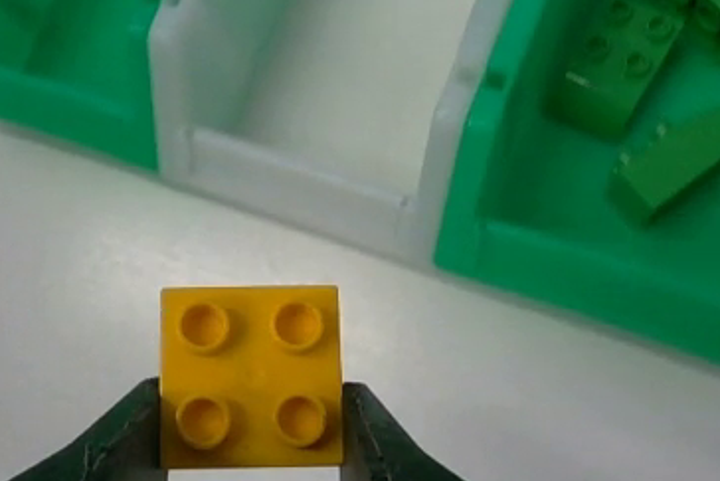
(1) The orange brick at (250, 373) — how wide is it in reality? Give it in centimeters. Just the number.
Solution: 3.0
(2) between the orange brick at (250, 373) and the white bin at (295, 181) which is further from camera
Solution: white bin
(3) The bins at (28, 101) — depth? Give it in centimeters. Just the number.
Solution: 34.4
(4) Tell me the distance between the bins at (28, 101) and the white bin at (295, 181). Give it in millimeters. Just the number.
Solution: 132
